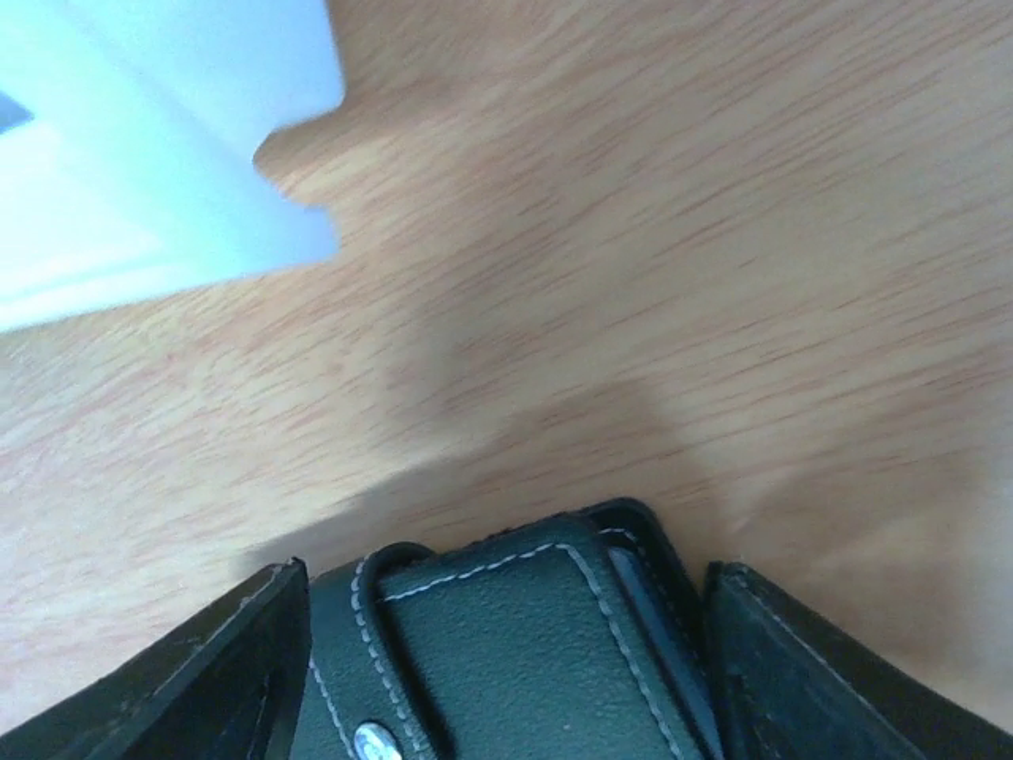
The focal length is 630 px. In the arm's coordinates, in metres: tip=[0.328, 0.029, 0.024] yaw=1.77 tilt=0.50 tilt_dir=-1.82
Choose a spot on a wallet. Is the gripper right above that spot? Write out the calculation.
Wallet: pixel (557, 640)
Where the gripper would land: (506, 596)
Gap right in the picture ≈ 0.010 m
Gap up in the picture ≈ -0.003 m
Picture right, in the arm's axes = (cos(yaw), sin(yaw)) = (cos(1.77), sin(1.77)) = (-0.198, 0.980)
Picture up, in the arm's axes = (-sin(yaw), cos(yaw)) = (-0.980, -0.198)
Move = gap right · picture right + gap up · picture up = 0.010 · (-0.198, 0.980) + (-0.003) · (-0.980, -0.198) = (0.001, 0.010) m
New position = tip + move = (0.328, 0.029) + (0.001, 0.010) = (0.329, 0.039) m
Length of the move = √(0.001² + 0.010²) = 0.010 m
Lined up (within 0.02 m)? 0.010 < 0.02, so yes
